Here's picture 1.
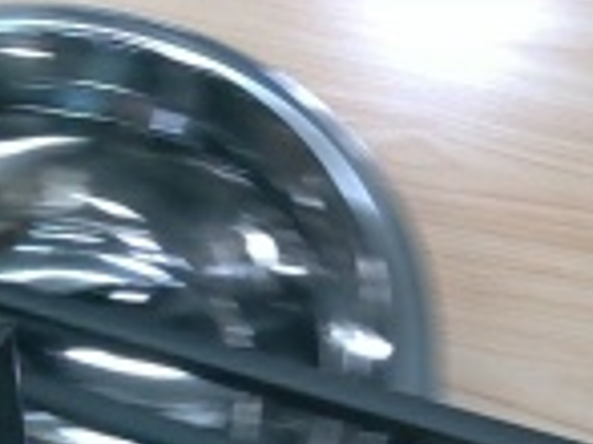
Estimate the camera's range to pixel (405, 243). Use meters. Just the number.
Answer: 0.150
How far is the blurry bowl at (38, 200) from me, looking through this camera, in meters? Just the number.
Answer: 0.186
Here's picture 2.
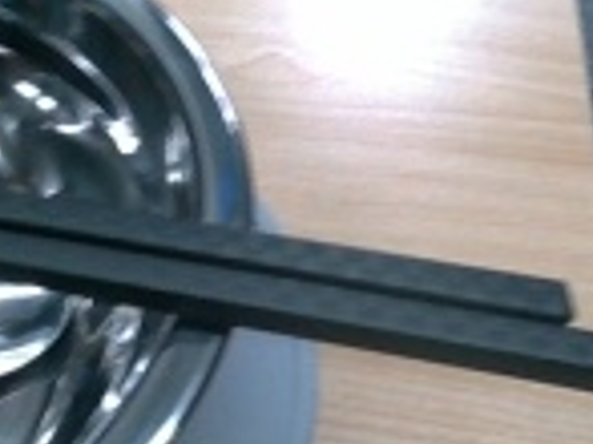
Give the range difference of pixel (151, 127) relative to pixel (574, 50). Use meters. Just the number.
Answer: -0.094
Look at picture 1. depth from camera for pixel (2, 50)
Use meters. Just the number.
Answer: 0.174
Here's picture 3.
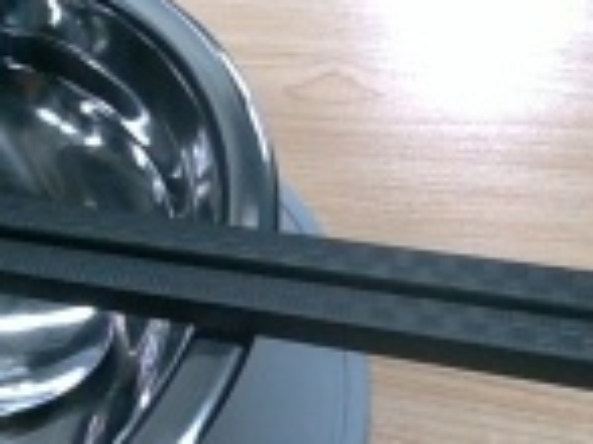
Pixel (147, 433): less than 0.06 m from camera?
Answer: no
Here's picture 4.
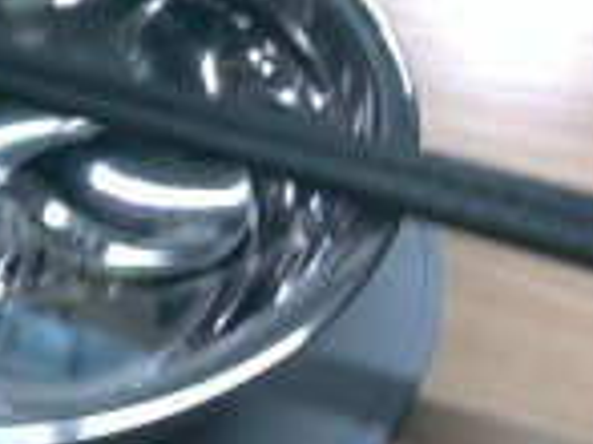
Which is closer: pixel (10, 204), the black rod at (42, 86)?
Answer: black rod at (42, 86)
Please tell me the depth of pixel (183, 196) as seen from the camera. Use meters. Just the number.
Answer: 0.184
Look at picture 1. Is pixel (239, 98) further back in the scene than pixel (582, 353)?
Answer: no
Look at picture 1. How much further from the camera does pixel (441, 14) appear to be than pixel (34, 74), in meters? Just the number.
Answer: 0.090
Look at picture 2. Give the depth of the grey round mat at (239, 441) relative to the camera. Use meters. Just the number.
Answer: 0.146
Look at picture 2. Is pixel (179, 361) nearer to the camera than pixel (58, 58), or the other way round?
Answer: pixel (179, 361)
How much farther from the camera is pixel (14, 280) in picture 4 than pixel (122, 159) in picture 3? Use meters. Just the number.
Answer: 0.034
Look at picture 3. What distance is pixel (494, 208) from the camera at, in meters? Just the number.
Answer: 0.181
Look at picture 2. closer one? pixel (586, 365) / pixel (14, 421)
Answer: pixel (586, 365)
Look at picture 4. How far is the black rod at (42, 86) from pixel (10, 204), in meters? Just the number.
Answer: 0.047
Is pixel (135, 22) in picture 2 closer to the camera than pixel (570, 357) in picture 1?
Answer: yes
